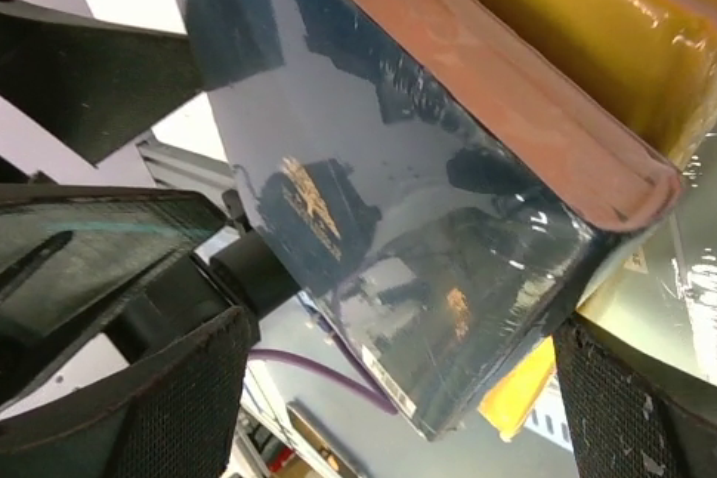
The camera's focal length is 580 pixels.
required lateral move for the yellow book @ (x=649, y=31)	Right.
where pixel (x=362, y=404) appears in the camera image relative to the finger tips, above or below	Below.
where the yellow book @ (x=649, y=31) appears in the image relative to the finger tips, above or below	Above.
